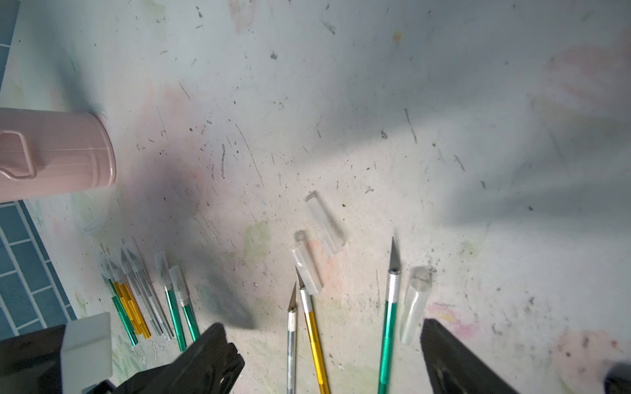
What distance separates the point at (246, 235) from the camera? Estimated at 20.8 cm.
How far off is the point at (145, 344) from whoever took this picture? Around 39.3 cm.
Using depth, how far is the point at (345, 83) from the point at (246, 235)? 14.6 cm
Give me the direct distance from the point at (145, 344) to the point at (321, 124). Around 48.5 cm.
